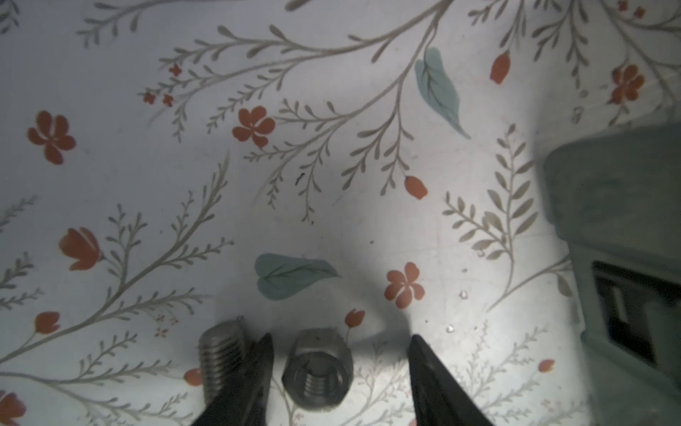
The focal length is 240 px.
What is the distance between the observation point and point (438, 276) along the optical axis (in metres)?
0.095

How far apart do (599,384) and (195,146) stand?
18.0 cm

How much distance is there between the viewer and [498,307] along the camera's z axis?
0.318 feet

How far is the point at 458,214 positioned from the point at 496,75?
0.161 ft

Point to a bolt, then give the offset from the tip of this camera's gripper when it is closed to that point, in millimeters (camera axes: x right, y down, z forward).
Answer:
(221, 354), offset (-42, -4, -10)

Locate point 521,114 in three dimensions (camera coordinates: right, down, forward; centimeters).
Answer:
(6.7, -3.5, 8.9)

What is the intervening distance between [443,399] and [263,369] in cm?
5.7

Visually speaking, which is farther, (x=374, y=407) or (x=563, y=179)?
(x=374, y=407)

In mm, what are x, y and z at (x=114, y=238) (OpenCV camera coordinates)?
(-88, 9, 92)

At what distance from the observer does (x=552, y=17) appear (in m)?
0.086

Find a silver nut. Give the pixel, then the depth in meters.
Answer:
[317,372], 0.093 meters

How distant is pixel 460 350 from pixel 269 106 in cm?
11.8

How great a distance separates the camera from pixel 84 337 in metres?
0.096

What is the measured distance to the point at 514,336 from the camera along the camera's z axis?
0.098 m

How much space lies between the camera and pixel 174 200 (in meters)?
0.091

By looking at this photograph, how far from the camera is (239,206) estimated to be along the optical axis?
0.092 m

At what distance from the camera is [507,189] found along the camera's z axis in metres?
0.092
